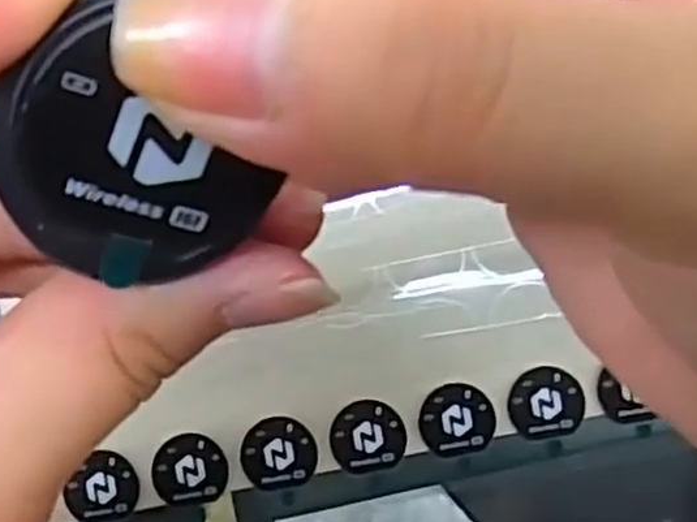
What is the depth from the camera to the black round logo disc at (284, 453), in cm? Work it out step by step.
Edges: (240, 453), (317, 453)
Real span across the line of sight ≈ 2.5 cm
Apparent span = 317 − 240 = 77 px
Focal length ≈ 850 px
Distance from the camera = focal length × real span ÷ apparent span = 850 × 2.5 ÷ 77 = 27.6 cm
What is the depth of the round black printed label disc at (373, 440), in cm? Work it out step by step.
Edges: (330, 437), (406, 437)
Real span across the line of sight ≈ 2.5 cm
Apparent span = 406 − 330 = 76 px
Distance from the camera = focal length × real span ÷ apparent span = 850 × 2.5 ÷ 76 = 28.0 cm
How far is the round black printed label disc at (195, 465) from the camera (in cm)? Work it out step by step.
Edges: (152, 469), (228, 469)
Real span across the line of sight ≈ 2.4 cm
Apparent span = 228 − 152 = 76 px
Distance from the camera = focal length × real span ÷ apparent span = 850 × 2.4 ÷ 76 = 26.8 cm
